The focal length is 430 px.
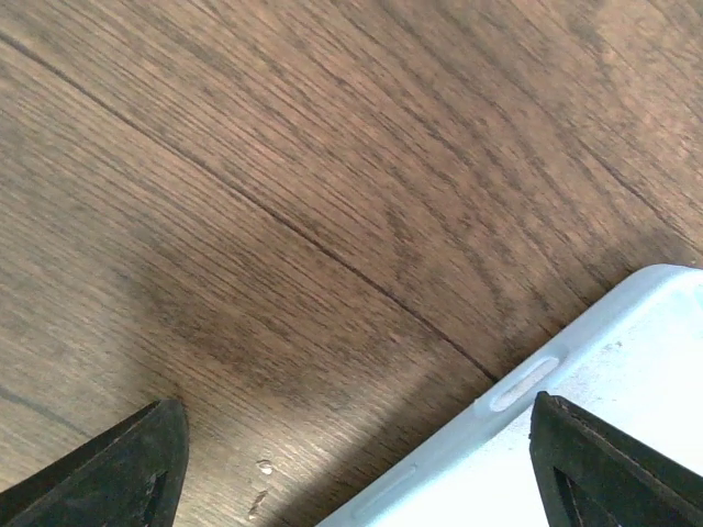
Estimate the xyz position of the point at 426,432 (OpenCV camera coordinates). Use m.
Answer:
(0.018, 0.042, 0.108)

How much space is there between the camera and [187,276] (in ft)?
0.307

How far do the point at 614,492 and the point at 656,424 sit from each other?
2.36 inches

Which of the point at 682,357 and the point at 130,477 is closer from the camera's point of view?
the point at 130,477

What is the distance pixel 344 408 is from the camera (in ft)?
0.341

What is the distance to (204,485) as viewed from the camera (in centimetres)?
10.1

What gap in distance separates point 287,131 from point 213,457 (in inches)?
3.02

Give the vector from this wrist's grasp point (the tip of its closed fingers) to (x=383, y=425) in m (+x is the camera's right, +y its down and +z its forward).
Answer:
(0.006, 0.005, 0.011)

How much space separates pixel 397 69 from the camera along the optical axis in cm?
9.5

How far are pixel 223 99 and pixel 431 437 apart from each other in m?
0.093

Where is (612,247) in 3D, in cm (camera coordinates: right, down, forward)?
(6.6, -0.5, 11.0)

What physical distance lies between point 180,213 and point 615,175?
104 mm

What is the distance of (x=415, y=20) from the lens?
94 millimetres

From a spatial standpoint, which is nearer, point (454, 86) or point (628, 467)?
point (628, 467)

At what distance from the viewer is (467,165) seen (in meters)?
0.100

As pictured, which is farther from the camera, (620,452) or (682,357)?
(682,357)

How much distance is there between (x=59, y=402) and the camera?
9.3 centimetres

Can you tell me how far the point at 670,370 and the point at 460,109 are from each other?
8.3 cm

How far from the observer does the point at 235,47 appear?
89 mm

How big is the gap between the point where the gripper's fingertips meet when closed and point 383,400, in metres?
0.012

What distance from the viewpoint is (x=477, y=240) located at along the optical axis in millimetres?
103

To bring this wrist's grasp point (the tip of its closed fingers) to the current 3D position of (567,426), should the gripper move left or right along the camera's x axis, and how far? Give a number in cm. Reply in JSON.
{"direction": "right", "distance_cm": 3.8}

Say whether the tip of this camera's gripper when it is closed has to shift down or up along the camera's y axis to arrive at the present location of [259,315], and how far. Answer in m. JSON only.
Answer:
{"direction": "up", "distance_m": 0.024}

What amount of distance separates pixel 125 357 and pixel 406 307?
2.53 inches

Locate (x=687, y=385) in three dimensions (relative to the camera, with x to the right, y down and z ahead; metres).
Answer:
(0.085, 0.030, 0.109)
